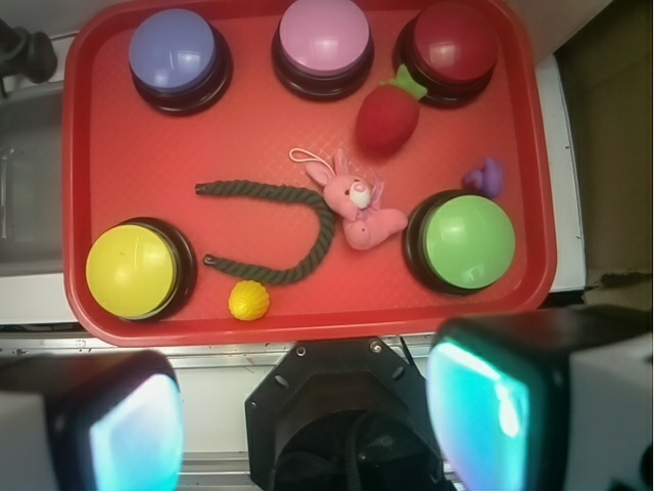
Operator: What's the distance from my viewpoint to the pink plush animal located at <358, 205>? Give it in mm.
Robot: 251 millimeters
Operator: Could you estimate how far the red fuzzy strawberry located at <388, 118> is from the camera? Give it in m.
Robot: 0.244 meters
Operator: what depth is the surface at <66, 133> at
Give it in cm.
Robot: 26.7 centimeters
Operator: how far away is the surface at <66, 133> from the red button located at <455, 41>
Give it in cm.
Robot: 32.5 centimeters
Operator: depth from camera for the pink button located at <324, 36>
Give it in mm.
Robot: 251 millimeters
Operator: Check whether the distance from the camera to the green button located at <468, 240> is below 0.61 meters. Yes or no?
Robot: Yes
